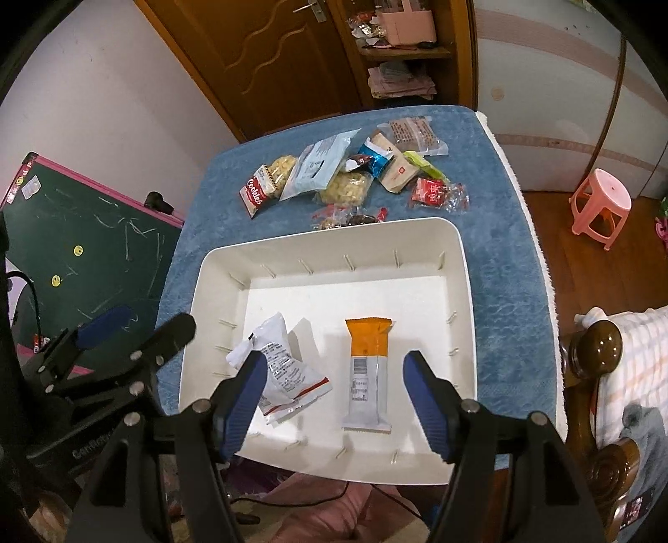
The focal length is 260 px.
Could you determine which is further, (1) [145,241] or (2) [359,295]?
(1) [145,241]

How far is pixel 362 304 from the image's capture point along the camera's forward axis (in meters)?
0.313

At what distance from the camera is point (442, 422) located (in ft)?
0.237

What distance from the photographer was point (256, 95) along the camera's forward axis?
1142 mm

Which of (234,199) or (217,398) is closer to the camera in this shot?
(217,398)

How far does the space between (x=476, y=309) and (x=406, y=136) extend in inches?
11.54

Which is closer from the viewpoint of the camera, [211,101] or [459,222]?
[459,222]

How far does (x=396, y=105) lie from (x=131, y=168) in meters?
1.165

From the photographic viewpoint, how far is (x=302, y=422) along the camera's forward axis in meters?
0.278

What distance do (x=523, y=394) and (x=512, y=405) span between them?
1.9 centimetres

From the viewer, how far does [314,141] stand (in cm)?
47.6

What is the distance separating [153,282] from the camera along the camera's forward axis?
590 millimetres

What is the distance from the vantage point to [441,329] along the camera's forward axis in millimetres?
272

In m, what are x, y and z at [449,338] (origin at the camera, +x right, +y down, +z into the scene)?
(0.130, 0.057, 0.263)

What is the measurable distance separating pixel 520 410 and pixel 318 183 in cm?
39.4

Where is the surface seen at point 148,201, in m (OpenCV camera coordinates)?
(-0.559, -0.256, 0.582)

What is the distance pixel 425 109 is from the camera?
429 mm

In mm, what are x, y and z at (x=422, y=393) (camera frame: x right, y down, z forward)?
(35, 43, 92)

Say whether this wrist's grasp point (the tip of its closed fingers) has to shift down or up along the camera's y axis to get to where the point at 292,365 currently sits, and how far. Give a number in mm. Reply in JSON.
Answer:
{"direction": "down", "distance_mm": 47}

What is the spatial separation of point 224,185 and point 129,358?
1.728ft

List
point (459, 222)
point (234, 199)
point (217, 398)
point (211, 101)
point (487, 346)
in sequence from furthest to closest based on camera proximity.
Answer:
point (211, 101) → point (234, 199) → point (459, 222) → point (487, 346) → point (217, 398)

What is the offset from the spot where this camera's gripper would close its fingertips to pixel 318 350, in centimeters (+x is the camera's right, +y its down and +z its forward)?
(-2.1, 4.1, 17.9)

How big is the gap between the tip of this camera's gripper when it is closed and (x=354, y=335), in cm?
15.8

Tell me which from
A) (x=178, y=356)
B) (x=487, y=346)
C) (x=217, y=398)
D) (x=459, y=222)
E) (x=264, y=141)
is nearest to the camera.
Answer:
(x=217, y=398)

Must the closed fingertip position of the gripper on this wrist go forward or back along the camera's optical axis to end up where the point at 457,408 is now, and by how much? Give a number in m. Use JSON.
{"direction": "back", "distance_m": 0.054}

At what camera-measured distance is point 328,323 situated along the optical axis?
31.7 centimetres

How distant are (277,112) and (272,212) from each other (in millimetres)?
1295
